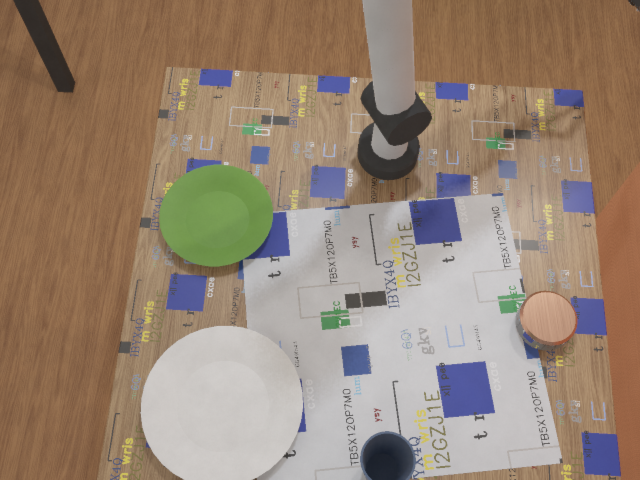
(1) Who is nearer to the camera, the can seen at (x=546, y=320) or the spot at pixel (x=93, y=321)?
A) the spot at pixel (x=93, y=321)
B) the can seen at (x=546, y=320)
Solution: B)
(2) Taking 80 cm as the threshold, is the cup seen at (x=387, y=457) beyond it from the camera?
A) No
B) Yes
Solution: B)
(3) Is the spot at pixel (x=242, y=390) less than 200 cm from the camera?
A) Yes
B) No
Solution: A)
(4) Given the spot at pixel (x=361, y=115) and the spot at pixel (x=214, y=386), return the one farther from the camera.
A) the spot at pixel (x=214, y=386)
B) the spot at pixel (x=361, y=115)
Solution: B)
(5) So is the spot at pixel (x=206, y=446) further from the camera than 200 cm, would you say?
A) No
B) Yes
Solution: A)
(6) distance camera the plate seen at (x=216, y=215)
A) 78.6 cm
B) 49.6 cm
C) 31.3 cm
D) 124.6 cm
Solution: D)
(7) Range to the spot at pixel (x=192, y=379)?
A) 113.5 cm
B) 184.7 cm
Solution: A)
